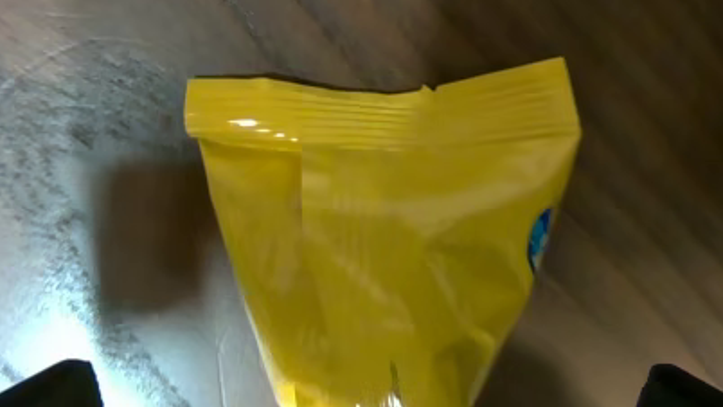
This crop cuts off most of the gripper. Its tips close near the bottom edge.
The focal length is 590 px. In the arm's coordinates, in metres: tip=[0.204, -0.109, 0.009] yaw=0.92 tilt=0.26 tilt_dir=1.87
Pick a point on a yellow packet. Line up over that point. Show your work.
Yellow packet: pixel (385, 193)
Where the gripper would land: (358, 394)
Gap right in the picture: about 0.004 m
Gap up in the picture: about 0.032 m
Picture right, in the arm's axes = (cos(yaw), sin(yaw)) = (cos(0.92), sin(0.92)) = (0.606, 0.796)
Picture up, in the arm's axes = (-sin(yaw), cos(yaw)) = (-0.796, 0.606)
Move = gap right * picture right + gap up * picture up = 0.004 * (0.606, 0.796) + 0.032 * (-0.796, 0.606) = (-0.023, 0.023) m
New position = tip + move = (0.204, -0.109) + (-0.023, 0.023) = (0.181, -0.086) m
Distance to move = sqrt((-0.023)^2 + 0.023^2) = 0.033 m
Lined up before moving (within 0.02 m)? 0.033 >= 0.02, so no
